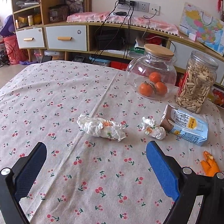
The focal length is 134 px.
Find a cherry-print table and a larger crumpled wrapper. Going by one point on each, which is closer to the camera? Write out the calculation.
Cherry-print table: pixel (56, 94), depth ≈ 34.8 cm
Larger crumpled wrapper: pixel (101, 128), depth ≈ 23.9 cm
Compare the depths: 23.9 < 34.8
Closer to the camera: larger crumpled wrapper
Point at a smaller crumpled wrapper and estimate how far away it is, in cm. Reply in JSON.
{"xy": [153, 128], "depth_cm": 24.1}
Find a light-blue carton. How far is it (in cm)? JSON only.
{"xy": [186, 126], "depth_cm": 24.1}
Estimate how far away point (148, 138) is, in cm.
25.3
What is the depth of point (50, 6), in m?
0.82
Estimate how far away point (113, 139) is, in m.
0.25
